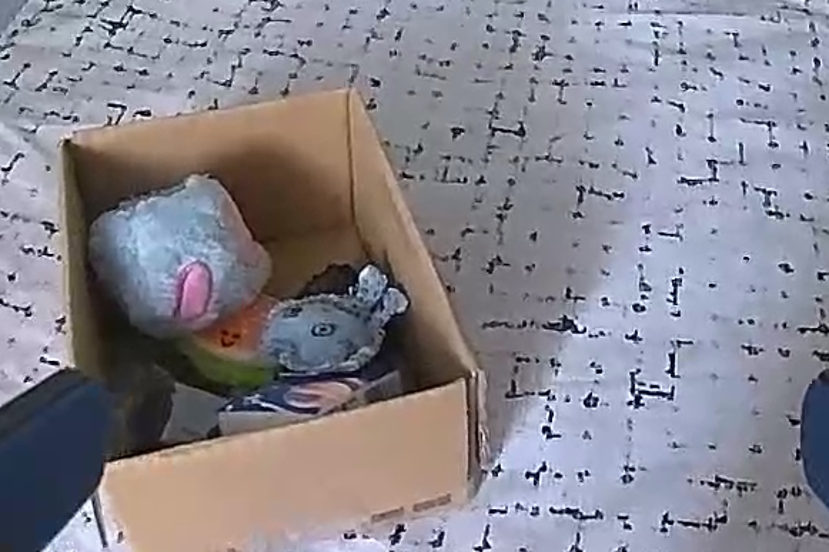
(1) What's the 3D distance the cardboard box at x=307, y=174 to the patterned bedspread at x=711, y=149 in m? Leave out the unit.
Solution: 0.256
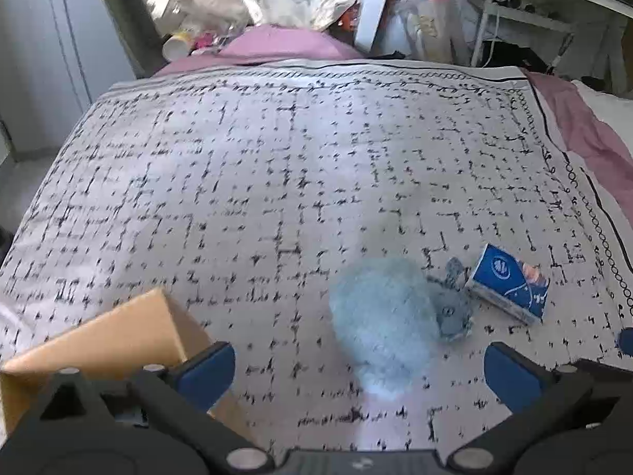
(2) What's the 3D distance the bedspread at x=230, y=188 to the fluffy light-blue plush at x=383, y=313 in m? Leave out the unit.
Solution: 0.259
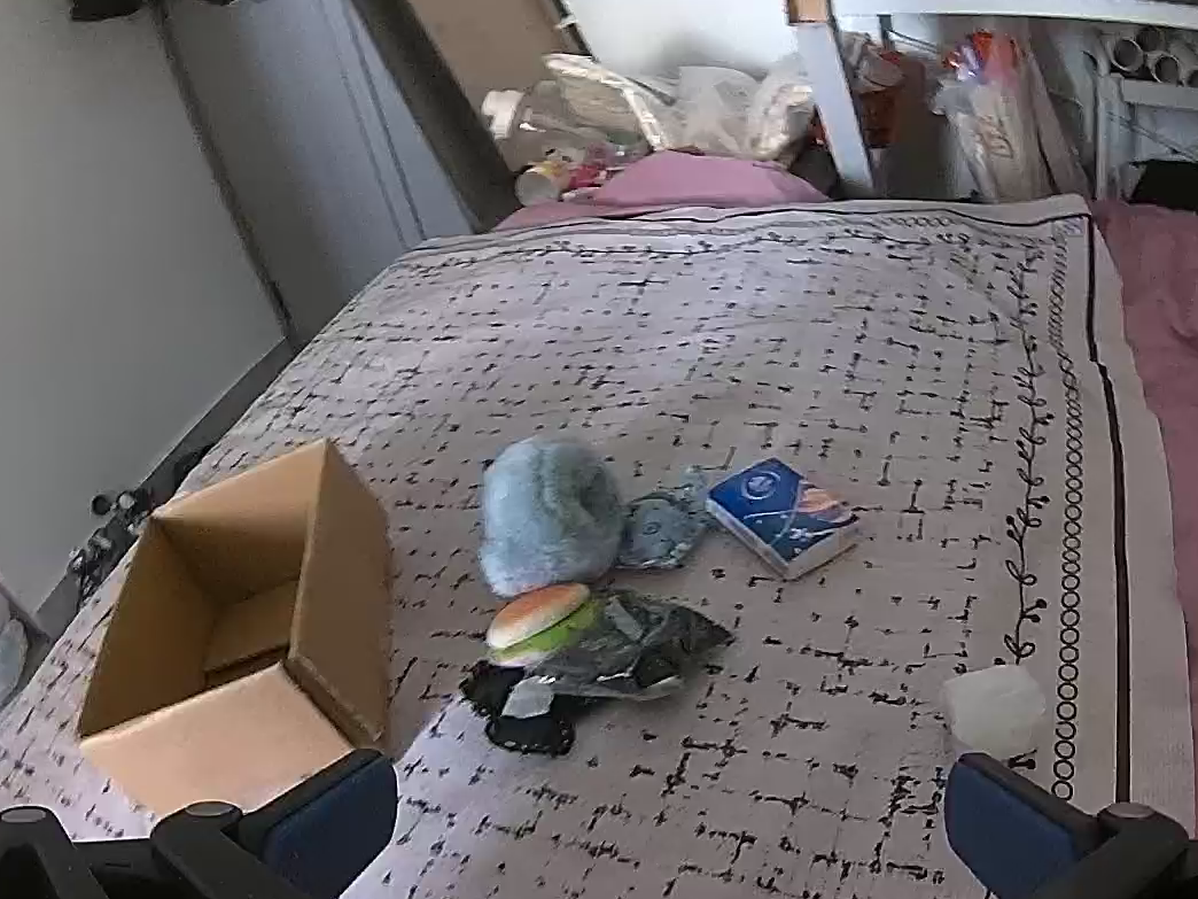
(3) What's the 3D distance the patterned bedspread at x=747, y=832 to the small blue plush at x=550, y=495 in m? Leave out the unit.
Solution: 0.198
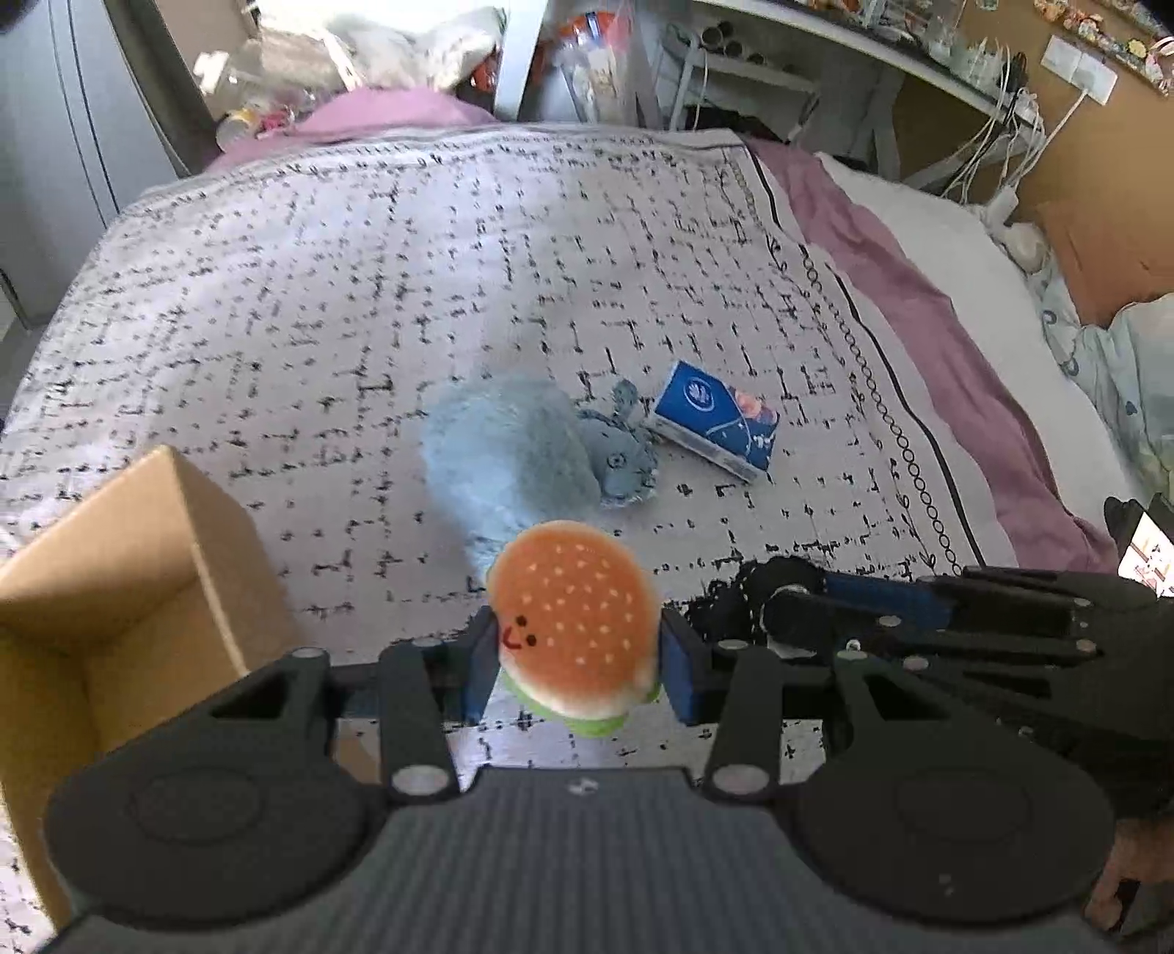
(4) What's the 3D distance the plush hamburger at x=577, y=607 to the blue tissue pack at x=719, y=422 in m? Leave out the unit.
Solution: 0.187
